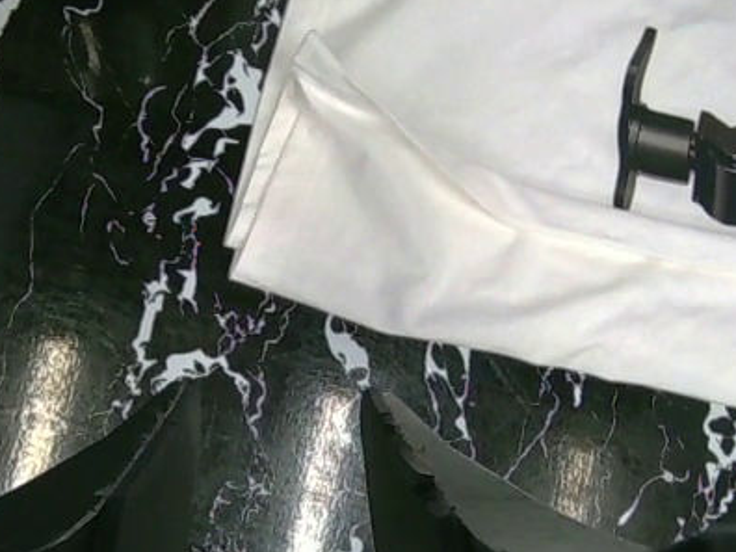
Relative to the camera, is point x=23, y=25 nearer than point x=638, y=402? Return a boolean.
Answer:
True
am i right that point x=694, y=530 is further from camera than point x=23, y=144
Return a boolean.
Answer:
True
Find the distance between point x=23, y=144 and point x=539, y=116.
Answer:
Straight line: 26.8 cm.
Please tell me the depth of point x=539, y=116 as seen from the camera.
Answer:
40.5 cm.
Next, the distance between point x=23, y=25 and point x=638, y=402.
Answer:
That's roughly 37.5 cm.
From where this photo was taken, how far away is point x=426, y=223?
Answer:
About 37.7 cm from the camera.
